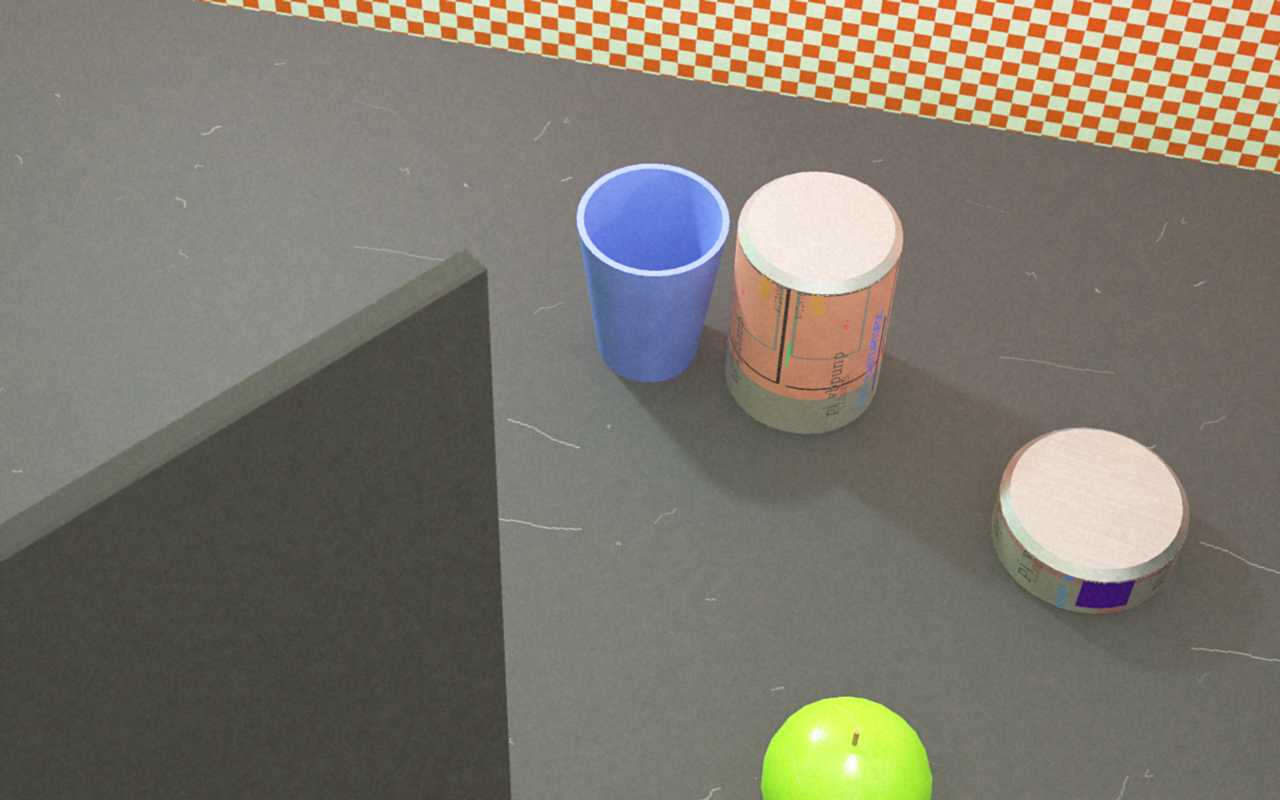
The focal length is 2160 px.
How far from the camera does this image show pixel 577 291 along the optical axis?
108.3cm

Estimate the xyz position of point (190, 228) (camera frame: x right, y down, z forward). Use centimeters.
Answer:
(-22.9, -8.8, 110.3)

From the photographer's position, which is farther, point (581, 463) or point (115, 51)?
point (115, 51)

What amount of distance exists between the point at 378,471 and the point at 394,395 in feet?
0.079

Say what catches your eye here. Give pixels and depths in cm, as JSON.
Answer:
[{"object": "cup", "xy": [651, 237], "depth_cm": 104.3}]

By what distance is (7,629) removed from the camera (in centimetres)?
43.9

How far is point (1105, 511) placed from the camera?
96.5 centimetres

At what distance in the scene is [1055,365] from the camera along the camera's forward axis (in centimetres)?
106.2

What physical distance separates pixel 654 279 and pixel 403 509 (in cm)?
47.0

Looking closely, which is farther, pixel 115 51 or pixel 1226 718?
pixel 115 51

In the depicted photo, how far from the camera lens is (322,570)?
50.7 centimetres

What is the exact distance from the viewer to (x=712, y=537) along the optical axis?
39.11 inches

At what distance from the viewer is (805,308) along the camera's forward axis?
0.955m

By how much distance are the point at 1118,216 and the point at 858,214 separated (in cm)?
21.6

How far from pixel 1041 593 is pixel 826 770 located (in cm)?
16.8

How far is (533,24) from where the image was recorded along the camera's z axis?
128.3 cm

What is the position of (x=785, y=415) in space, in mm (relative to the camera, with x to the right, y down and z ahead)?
(68, 7, 1017)

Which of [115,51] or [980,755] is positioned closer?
[980,755]
